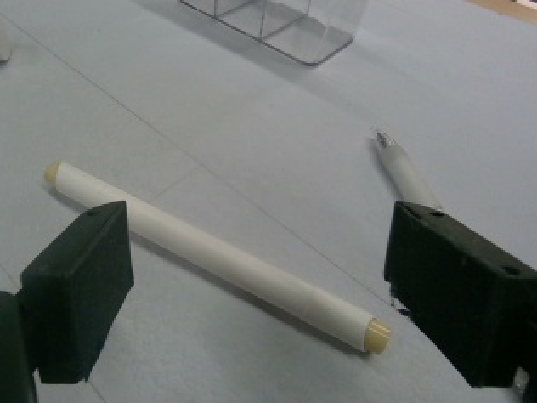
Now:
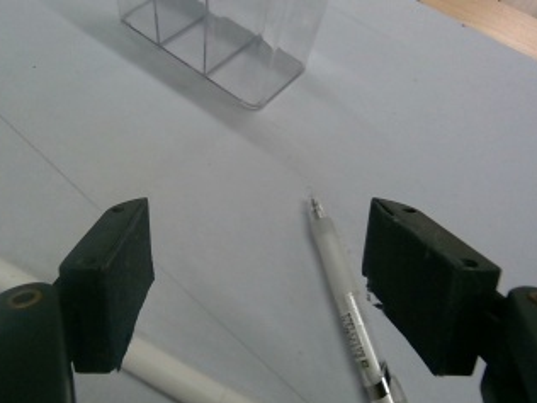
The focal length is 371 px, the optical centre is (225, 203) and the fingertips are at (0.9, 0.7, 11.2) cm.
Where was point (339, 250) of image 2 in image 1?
[413, 171]
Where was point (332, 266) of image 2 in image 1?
[407, 185]
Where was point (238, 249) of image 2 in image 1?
[307, 173]
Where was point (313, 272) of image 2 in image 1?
[387, 195]
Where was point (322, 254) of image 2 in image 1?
[395, 177]
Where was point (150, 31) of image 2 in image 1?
[207, 8]
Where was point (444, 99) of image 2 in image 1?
[493, 66]
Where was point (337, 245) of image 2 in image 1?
[411, 167]
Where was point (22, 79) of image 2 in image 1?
[88, 38]
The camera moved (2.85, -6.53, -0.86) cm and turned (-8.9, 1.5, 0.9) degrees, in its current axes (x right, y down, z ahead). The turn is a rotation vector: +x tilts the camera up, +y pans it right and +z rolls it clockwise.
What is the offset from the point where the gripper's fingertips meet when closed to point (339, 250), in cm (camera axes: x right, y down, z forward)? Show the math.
In image 1: (413, 171)
Lens distortion: small
Corrected for the turn = (413, 171) rotated by (8.9, -1.5, -0.9) degrees = (405, 110)
Parallax in y = 110 - 250 = -140 px
Pixels from centre = 110 - 203 = -93 px
Depth = (focal length * move down - pixels from centre * move ahead) / parallax = (371 * (-6.53) - (-93) * (-0.86)) / (-140) = (-2422.63 - 79.98) / (-140) = -2502.61 / (-140) = 17.9 cm
Right of the camera = (x - centre x) * depth / focal length = (339 - 225) * 17.9 / 371 = 5.5 cm
Down from the camera = (y - centre y) * depth / focal length = (250 - 203) * 17.9 / 371 = 2.3 cm
From the fingertips = (right, down, depth) - fingertips = (5.5, 2.3, 17.9) - (0.9, 0.7, 11.2) = (4.6, 1.6, 6.7) cm
Would closing now pinch that exact spot? no
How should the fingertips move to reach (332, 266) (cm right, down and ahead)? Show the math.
In image 1: (407, 185)
Lens distortion: small
Corrected for the turn = (407, 185) rotated by (8.9, -1.5, -0.9) degrees = (398, 124)
Parallax in y = 124 - 266 = -142 px
Pixels from centre = 124 - 203 = -79 px
Depth = (focal length * move down - pixels from centre * move ahead) / parallax = (371 * (-6.53) - (-79) * (-0.86)) / (-142) = (-2422.63 - 67.94) / (-142) = -2490.57 / (-142) = 17.5 cm
Right of the camera = (x - centre x) * depth / focal length = (332 - 225) * 17.5 / 371 = 5.0 cm
Down from the camera = (y - centre y) * depth / focal length = (266 - 203) * 17.5 / 371 = 3.0 cm
From the fingertips = (right, down, depth) - fingertips = (5.0, 3.0, 17.5) - (0.9, 0.7, 11.2) = (4.1, 2.3, 6.3) cm
Would closing now pinch that exact spot? no
